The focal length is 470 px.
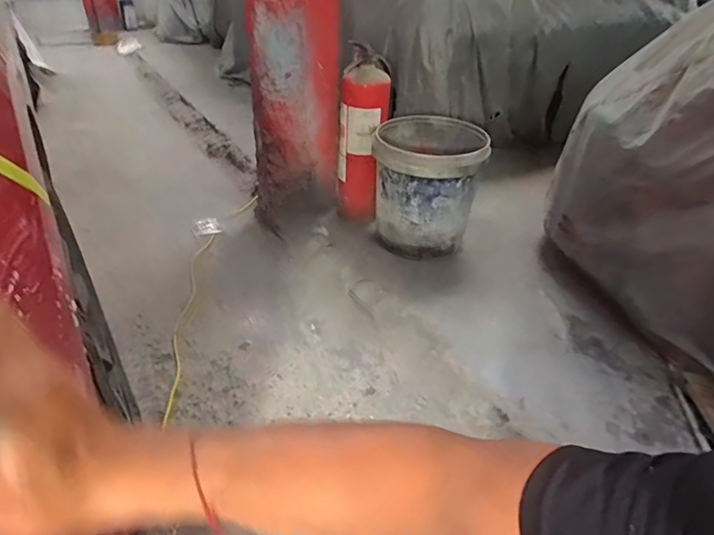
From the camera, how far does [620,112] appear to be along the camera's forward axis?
3.453 ft

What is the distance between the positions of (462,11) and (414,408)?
1.49m

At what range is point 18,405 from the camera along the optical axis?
8.76 inches

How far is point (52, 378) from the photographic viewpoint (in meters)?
0.25

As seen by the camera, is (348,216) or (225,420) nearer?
(225,420)

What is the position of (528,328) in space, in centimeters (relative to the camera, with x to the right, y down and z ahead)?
(39.4, 14.1, 109.9)

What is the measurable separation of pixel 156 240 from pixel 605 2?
192.8cm

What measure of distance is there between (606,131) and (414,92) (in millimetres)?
899

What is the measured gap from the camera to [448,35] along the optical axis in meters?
1.75

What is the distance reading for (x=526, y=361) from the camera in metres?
1.03

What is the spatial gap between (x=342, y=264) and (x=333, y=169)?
342mm

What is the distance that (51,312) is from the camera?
1.190 feet

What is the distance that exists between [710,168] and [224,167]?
175.9cm

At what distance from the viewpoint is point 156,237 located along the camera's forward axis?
5.132ft

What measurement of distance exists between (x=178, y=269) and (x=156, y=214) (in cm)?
40.2

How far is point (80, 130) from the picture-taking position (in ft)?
7.05

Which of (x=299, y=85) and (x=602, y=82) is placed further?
(x=299, y=85)

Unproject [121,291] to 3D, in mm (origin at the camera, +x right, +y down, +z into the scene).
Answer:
(-667, 66, 1301)

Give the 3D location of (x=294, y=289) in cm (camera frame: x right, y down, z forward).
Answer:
(-18.1, 6.3, 132.9)

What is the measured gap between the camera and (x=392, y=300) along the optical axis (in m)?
1.21

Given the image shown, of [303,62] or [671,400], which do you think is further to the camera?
[303,62]

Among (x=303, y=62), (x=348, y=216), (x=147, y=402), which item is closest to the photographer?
(x=147, y=402)

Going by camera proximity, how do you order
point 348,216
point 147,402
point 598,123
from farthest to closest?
1. point 348,216
2. point 598,123
3. point 147,402
